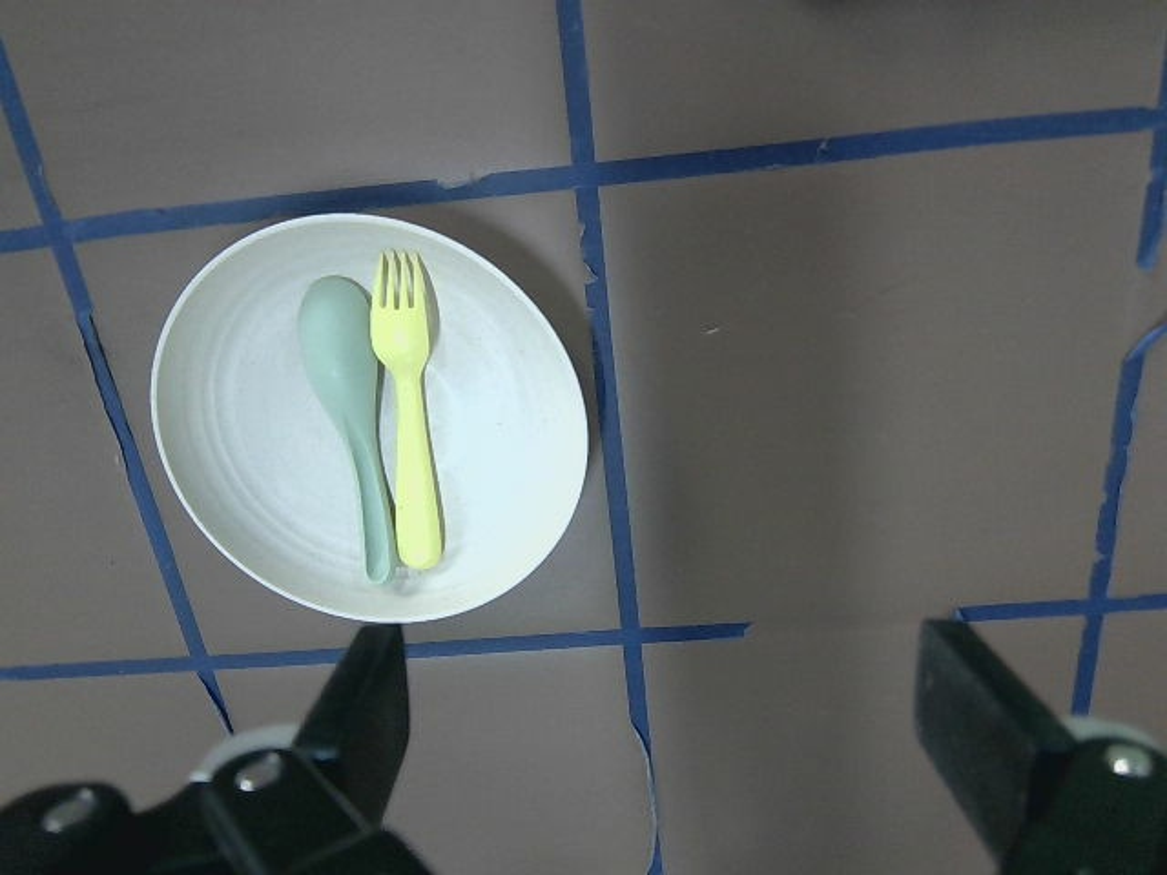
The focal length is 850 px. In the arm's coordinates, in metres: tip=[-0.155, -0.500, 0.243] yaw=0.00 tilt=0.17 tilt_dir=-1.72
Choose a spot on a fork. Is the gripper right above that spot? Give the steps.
Fork: at (398, 323)
Going straight down, the gripper lands at: (647, 321)
Gap right in the image ≈ -0.110 m
Gap up in the image ≈ 0.005 m
Image right, in the arm's axes = (cos(yaw), sin(yaw)) = (cos(0.00), sin(0.00)) = (1.000, 0.000)
Image up, in the arm's axes = (-sin(yaw), cos(yaw)) = (0.000, 1.000)
Move = gap right × image right + gap up × image up = -0.110 × (1.000, 0.000) + 0.005 × (0.000, 1.000) = (-0.110, 0.005) m
Target = tip + move = (-0.155, -0.500) + (-0.110, 0.005) = (-0.265, -0.495) m
Distance to move = √((-0.110)² + 0.005²) = 0.110 m
Lined up (within 0.02 m)? 0.110 ≥ 0.02, so no
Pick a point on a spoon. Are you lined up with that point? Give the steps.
Spoon: at (334, 310)
Going straight down, the gripper lands at: (647, 321)
Gap right in the image ≈ -0.139 m
Gap up in the image ≈ 0.010 m
Image right, in the arm's axes = (cos(yaw), sin(yaw)) = (cos(0.00), sin(0.00)) = (1.000, 0.000)
Image up, in the arm's axes = (-sin(yaw), cos(yaw)) = (0.000, 1.000)
Move = gap right × image right + gap up × image up = -0.139 × (1.000, 0.000) + 0.010 × (0.000, 1.000) = (-0.139, 0.010) m
Target = tip + move = (-0.155, -0.500) + (-0.139, 0.010) = (-0.294, -0.490) m
Distance to move = √((-0.139)² + 0.010²) = 0.139 m
Lined up (within 0.02 m)? 0.139 ≥ 0.02, so no
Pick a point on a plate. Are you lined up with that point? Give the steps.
Plate: at (258, 463)
Going straight down, the gripper lands at: (647, 321)
Gap right in the image ≈ -0.190 m
Gap up in the image ≈ -0.067 m
Image right, in the arm's axes = (cos(yaw), sin(yaw)) = (cos(0.00), sin(0.00)) = (1.000, 0.000)
Image up, in the arm's axes = (-sin(yaw), cos(yaw)) = (0.000, 1.000)
Move = gap right × image right + gap up × image up = -0.190 × (1.000, 0.000) + (-0.067) × (0.000, 1.000) = (-0.190, -0.067) m
Target = tip + move = (-0.155, -0.500) + (-0.190, -0.067) = (-0.345, -0.567) m
Distance to move = √((-0.190)² + (-0.067)²) = 0.201 m
Lined up (within 0.02 m)? 0.201 ≥ 0.02, so no
